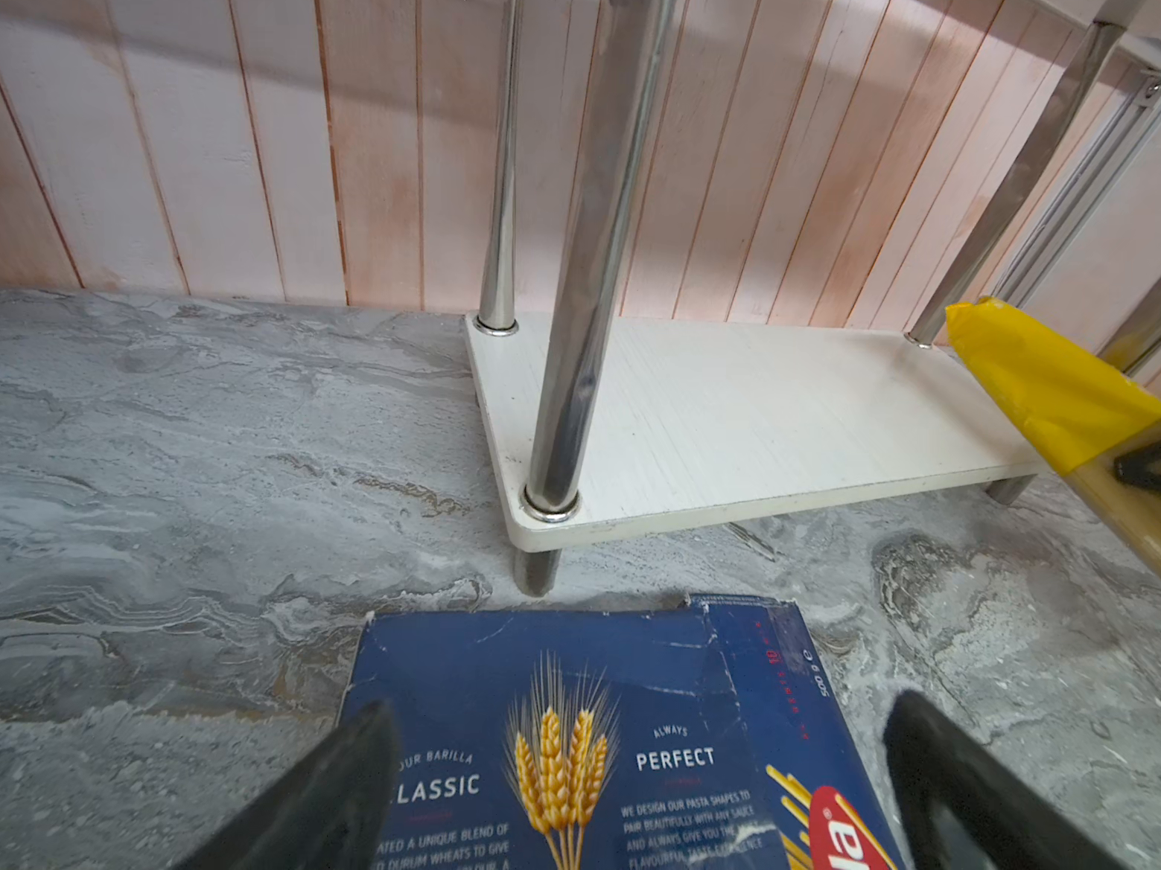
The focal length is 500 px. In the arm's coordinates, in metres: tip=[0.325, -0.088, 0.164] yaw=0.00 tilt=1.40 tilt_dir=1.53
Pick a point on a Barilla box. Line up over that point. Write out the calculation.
Barilla box: at (632, 741)
Going straight down, the gripper lands at: (578, 859)
Error right in the image ≈ 0.016 m
Error up in the image ≈ 0.031 m
Image right, in the arm's axes = (cos(yaw), sin(yaw)) = (cos(0.00), sin(0.00)) = (1.000, 0.000)
Image up, in the arm's axes = (-sin(yaw), cos(yaw)) = (0.000, 1.000)
Move = error right × image right + error up × image up = 0.016 × (1.000, 0.000) + 0.031 × (0.000, 1.000) = (0.016, 0.031) m
New position = tip + move = (0.325, -0.088) + (0.016, 0.031) = (0.341, -0.057) m
Distance to move = √(0.016² + 0.031²) = 0.035 m
Lined up to begin with (within 0.02 m)? 0.035 ≥ 0.02, so no
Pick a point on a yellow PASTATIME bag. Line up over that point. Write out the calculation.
Yellow PASTATIME bag: at (1044, 384)
Going straight down, the gripper lands at: (578, 859)
Error right in the image ≈ 0.305 m
Error up in the image ≈ 0.260 m
Image right, in the arm's axes = (cos(yaw), sin(yaw)) = (cos(0.00), sin(0.00)) = (1.000, 0.000)
Image up, in the arm's axes = (-sin(yaw), cos(yaw)) = (0.000, 1.000)
Move = error right × image right + error up × image up = 0.305 × (1.000, 0.000) + 0.260 × (0.000, 1.000) = (0.305, 0.260) m
New position = tip + move = (0.325, -0.088) + (0.305, 0.260) = (0.630, 0.172) m
Distance to move = √(0.305² + 0.260²) = 0.401 m
Lined up to begin with (within 0.02 m)? 0.401 ≥ 0.02, so no
